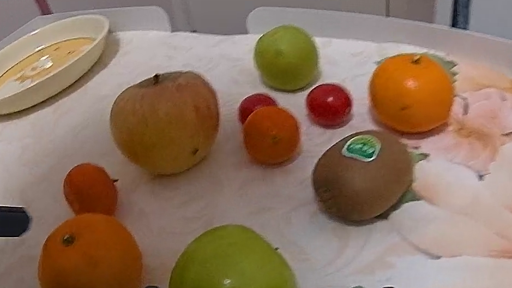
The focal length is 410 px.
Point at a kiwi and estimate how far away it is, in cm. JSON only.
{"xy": [360, 180], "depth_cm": 20.4}
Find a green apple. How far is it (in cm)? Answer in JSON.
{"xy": [230, 283], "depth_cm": 15.6}
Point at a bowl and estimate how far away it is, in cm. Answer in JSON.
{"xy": [36, 66], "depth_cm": 44.4}
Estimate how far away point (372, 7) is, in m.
1.139
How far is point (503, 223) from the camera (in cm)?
20.4
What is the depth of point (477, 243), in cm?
19.9
